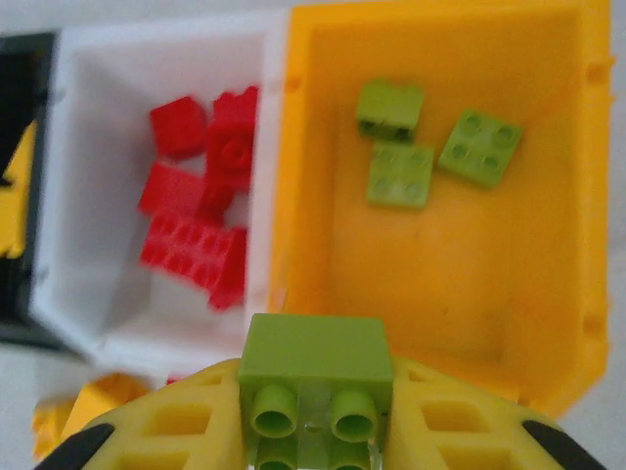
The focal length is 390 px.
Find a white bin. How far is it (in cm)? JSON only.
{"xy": [133, 318], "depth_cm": 24.2}
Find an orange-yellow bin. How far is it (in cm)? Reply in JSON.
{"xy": [483, 281], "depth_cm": 20.8}
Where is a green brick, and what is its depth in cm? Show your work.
Pixel: (479, 149)
Opposite edges: (466, 177), (494, 117)
Size in the image = sqrt((494 - 466)**2 + (177 - 117)**2) = 66 px
True size ~ 3.2 cm
Depth = focal length * true size / size in the image = 390 * 3.2 / 66 = 18.9 cm
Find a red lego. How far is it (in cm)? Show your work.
Pixel: (179, 121)
Opposite edges: (174, 100), (187, 158)
Size in the image = sqrt((187 - 174)**2 + (158 - 100)**2) = 59 px
True size ~ 3.5 cm
Depth = focal length * true size / size in the image = 390 * 3.5 / 59 = 23.1 cm
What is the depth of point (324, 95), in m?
0.19
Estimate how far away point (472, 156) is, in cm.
19.4
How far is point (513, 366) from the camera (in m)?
0.19
